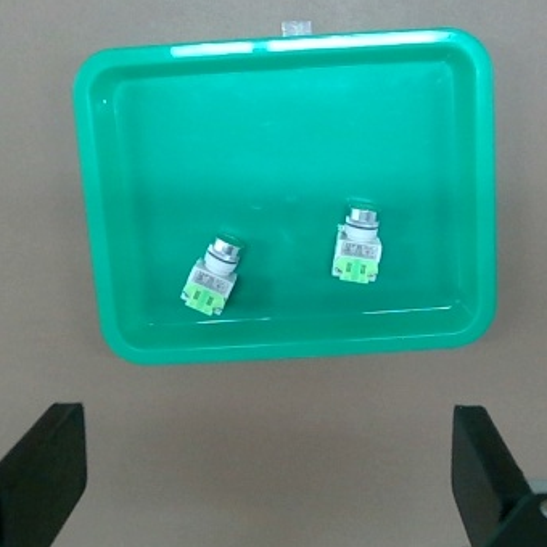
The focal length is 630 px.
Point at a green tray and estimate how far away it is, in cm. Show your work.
Position in the image: (274, 143)
Edges: (86, 204), (494, 178)
Apparent size = sqrt((494 - 86)^2 + (204 - 178)^2) = 409 px
True size: about 33.4 cm
Depth = focal length * true size / apparent size = 630 * 33.4 / 409 = 51.4 cm
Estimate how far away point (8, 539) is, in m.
0.112
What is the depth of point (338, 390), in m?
0.565
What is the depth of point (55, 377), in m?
0.562
